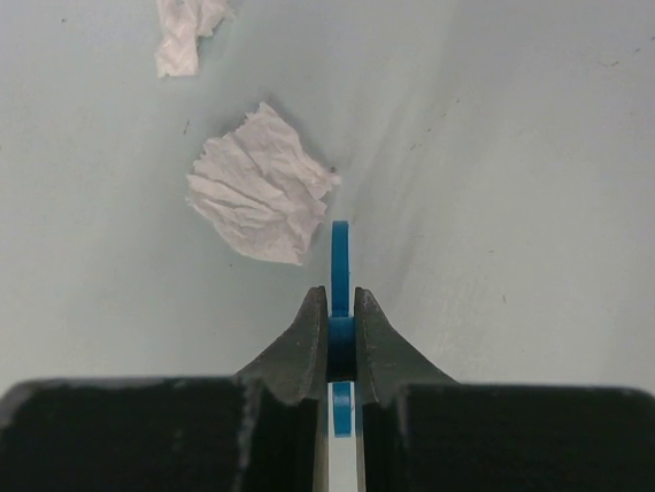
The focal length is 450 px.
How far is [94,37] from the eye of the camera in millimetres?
319

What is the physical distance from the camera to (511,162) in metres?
0.30

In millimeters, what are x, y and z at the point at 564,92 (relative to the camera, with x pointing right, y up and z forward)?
(165, 107, 304)

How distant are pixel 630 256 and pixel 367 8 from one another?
249mm

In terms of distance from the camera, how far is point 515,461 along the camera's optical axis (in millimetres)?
31

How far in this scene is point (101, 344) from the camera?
0.985ft

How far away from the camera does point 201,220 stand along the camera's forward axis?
305 mm

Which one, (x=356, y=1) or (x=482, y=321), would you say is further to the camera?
(x=356, y=1)

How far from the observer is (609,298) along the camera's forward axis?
291 mm

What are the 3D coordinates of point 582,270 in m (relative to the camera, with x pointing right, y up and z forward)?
(0.171, -0.017, 0.293)

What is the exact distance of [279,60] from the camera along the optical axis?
0.31 meters

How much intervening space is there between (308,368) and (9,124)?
0.33 metres

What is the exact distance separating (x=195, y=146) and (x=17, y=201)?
126 mm

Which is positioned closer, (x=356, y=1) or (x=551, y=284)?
(x=551, y=284)

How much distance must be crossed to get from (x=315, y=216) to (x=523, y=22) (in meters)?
0.20

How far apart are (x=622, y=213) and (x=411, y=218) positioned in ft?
0.47

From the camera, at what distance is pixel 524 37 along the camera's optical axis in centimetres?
30.8

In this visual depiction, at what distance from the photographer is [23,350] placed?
0.990ft

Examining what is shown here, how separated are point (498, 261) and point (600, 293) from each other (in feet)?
0.24

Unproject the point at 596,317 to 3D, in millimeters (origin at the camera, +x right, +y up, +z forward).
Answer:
(180, -48, 290)

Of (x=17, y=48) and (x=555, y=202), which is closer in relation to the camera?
(x=555, y=202)
